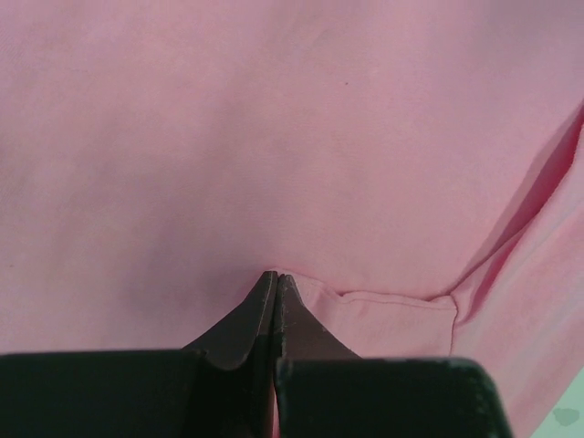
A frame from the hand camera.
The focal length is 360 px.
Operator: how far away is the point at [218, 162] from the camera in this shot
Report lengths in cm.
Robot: 14.4 cm
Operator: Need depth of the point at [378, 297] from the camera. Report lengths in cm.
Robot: 17.1 cm
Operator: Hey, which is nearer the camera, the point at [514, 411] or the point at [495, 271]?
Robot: The point at [495, 271]
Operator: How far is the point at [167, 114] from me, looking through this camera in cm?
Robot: 13.6 cm
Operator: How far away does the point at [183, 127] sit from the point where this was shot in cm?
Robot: 13.8 cm
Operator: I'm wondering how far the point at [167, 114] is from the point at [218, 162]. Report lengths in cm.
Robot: 2.6 cm
